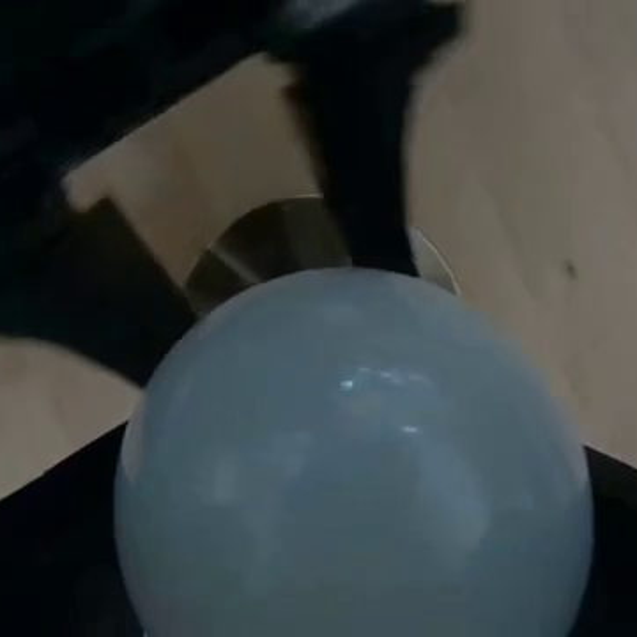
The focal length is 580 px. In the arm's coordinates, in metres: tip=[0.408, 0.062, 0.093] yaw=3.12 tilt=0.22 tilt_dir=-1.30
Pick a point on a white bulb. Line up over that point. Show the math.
White bulb: pixel (351, 503)
Going straight down, the gripper lands at: (327, 419)
Gap right in the picture ≈ 0.001 m
Gap up in the picture ≈ 0.006 m, after correcting for the viewing angle (in raw pixels, the point is below the landing spot)
Picture right, in the arm's axes = (cos(yaw), sin(yaw)) = (cos(3.12), sin(3.12)) = (-1.000, 0.022)
Picture up, in the arm's axes = (-sin(yaw), cos(yaw)) = (-0.022, -1.000)
Move = gap right × picture right + gap up × picture up = 0.001 × (-1.000, 0.022) + 0.006 × (-0.022, -1.000) = (-0.001, -0.006) m
Target = tip + move = (0.408, 0.062) + (-0.001, -0.006) = (0.407, 0.056) m
Distance to move = √((-0.001)² + (-0.006)²) = 0.006 m
Lined up before moving (within 0.02 m)? 0.006 < 0.02, so yes
